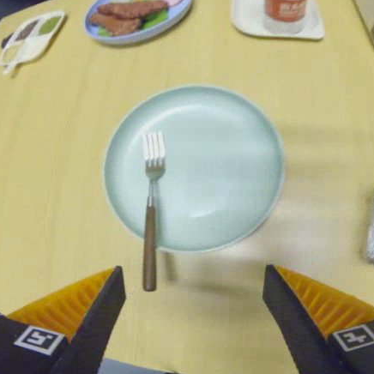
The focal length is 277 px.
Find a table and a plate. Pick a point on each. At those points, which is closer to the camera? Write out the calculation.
Table: at (26, 184), depth ≈ 35.8 cm
Plate: at (222, 173), depth ≈ 30.6 cm
Comparison: 30.6 < 35.8
Answer: plate
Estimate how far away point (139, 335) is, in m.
0.25
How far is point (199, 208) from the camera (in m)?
0.30
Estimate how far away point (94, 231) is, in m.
0.31
